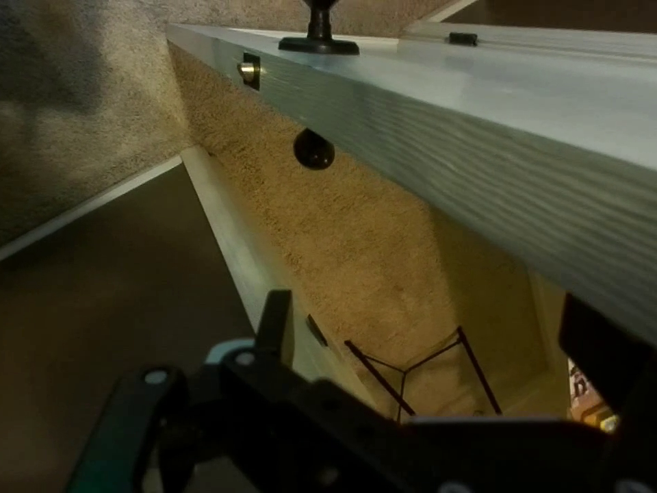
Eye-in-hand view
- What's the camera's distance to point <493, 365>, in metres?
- 2.19 m
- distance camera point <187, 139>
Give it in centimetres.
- 133 cm
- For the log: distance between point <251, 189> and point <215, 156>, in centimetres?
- 15 cm
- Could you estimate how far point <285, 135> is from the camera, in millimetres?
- 1431 mm
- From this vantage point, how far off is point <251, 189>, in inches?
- 57 in
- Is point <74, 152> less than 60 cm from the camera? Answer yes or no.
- no
